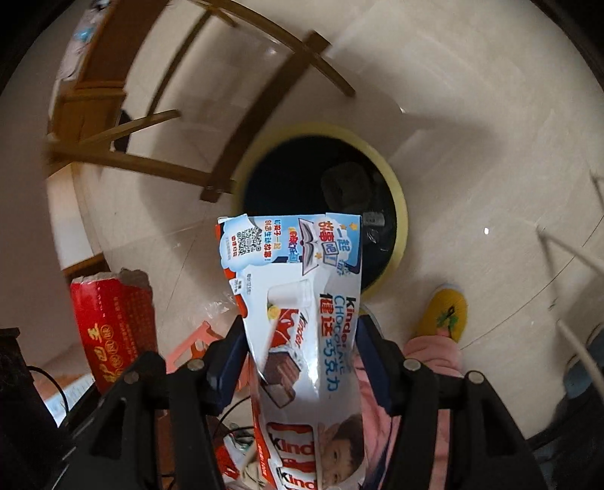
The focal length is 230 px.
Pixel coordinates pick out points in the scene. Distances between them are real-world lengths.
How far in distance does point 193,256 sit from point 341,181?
2.109ft

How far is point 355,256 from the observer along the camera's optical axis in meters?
0.11

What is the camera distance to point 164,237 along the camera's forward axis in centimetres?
87.1

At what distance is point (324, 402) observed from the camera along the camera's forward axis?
0.286 ft

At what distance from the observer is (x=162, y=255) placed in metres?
0.92

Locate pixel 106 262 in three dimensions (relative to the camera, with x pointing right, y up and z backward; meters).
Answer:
(-1.737, -0.031, -1.503)

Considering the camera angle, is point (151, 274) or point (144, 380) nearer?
point (144, 380)

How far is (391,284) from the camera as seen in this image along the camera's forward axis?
497 mm

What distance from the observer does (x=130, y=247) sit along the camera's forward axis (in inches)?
43.62

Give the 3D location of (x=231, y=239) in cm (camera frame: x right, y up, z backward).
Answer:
(-3.5, 0.9, -10.9)

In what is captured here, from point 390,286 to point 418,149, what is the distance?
0.31 meters

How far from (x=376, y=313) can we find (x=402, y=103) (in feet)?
1.57

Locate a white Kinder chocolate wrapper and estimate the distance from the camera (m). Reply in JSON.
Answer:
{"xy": [302, 302], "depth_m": 0.098}

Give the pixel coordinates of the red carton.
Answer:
(113, 324)

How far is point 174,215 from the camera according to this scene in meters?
0.79

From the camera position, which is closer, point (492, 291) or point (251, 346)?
point (251, 346)

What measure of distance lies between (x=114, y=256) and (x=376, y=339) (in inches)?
74.67

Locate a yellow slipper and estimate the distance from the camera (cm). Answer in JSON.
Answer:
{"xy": [446, 313], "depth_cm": 40.9}

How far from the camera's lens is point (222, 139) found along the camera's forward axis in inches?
23.26

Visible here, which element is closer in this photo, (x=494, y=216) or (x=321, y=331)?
(x=321, y=331)
